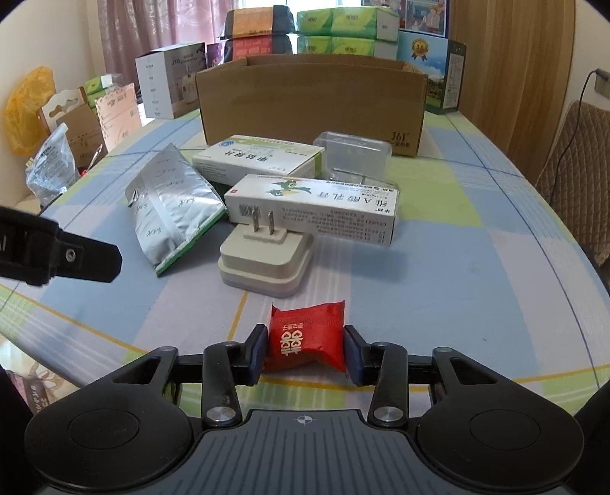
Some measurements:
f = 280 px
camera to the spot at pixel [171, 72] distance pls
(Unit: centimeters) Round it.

49 cm

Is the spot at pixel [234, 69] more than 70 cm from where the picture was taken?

no

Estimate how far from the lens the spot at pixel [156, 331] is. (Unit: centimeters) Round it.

18 cm

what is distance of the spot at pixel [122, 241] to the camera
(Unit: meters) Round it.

0.26 m

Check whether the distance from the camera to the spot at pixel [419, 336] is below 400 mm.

yes

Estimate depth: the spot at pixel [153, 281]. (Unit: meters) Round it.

0.22 m

